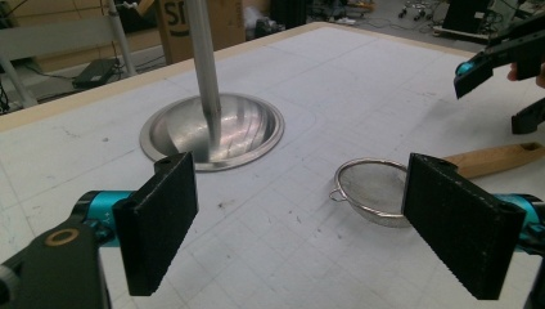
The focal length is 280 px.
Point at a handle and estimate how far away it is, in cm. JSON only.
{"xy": [483, 162], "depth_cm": 22.8}
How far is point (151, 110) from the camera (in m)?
0.326
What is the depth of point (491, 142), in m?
0.281
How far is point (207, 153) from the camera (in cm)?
25.3
